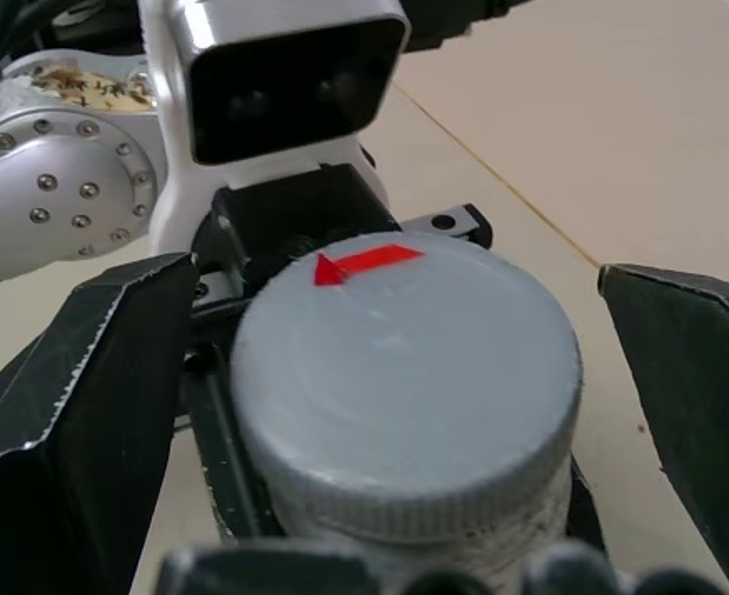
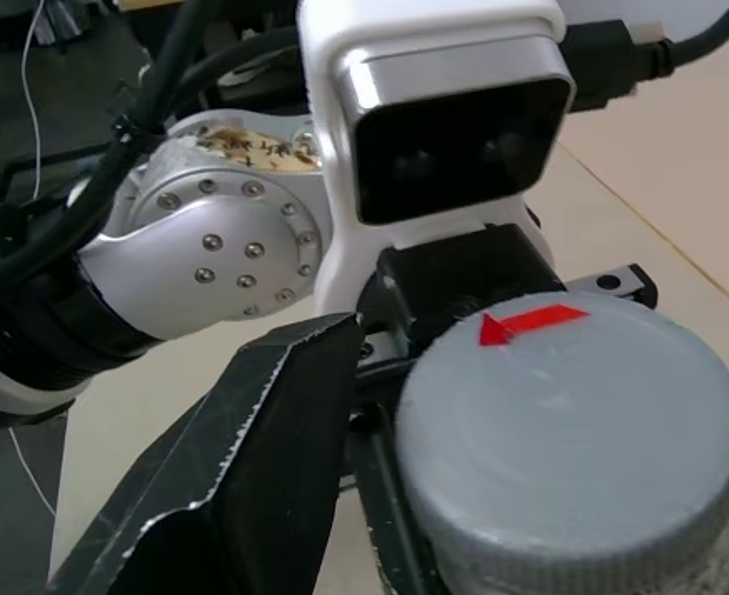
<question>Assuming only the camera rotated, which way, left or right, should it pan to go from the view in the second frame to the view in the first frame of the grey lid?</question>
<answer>Right</answer>
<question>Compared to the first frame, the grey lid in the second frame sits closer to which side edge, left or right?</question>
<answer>Right</answer>
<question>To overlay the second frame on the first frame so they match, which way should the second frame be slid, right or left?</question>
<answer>Left</answer>
